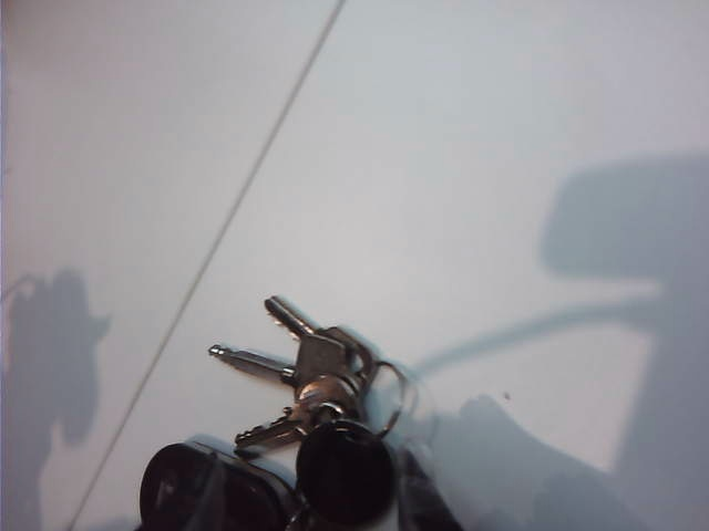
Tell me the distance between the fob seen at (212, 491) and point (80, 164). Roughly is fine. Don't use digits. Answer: Twenty-five centimetres.
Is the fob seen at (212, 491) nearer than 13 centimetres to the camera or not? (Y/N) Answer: Y.
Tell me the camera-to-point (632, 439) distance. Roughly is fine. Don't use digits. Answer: Ten centimetres.
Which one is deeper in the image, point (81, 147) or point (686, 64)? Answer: Point (81, 147).
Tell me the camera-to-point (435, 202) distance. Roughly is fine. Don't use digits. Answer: Fourteen centimetres.
